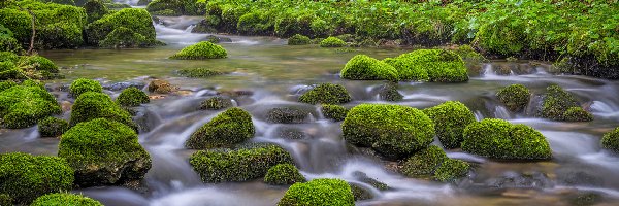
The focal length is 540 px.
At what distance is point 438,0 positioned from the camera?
16266 millimetres

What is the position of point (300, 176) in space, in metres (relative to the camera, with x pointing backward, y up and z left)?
(-6.07, -0.83, 0.10)

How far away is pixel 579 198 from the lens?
572 centimetres

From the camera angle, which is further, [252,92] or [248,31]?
[248,31]

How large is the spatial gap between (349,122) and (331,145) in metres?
0.39

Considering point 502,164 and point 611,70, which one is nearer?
point 502,164

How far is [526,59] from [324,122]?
7.78 meters

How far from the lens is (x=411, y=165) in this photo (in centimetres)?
646

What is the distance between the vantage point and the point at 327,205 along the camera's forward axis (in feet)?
16.1

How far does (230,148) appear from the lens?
259 inches

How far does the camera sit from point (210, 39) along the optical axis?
20391 millimetres

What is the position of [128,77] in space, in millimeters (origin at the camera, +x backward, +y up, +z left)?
(-10422, 487, 3488)

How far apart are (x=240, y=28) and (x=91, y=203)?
1901cm

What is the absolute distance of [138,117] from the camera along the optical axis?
7.53 m

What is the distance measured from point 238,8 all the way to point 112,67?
11.5 metres

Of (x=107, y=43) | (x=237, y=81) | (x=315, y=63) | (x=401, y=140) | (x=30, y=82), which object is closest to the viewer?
(x=401, y=140)

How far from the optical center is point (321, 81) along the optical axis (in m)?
10.5

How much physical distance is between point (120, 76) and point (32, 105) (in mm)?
3323

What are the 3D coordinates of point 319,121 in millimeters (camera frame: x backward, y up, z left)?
(-7789, -260, -141)

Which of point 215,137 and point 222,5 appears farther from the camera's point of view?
point 222,5

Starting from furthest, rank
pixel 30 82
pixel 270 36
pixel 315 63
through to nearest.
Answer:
pixel 270 36 > pixel 315 63 > pixel 30 82

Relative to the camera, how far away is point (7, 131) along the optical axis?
6.96 meters

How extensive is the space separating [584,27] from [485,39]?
10.4 feet
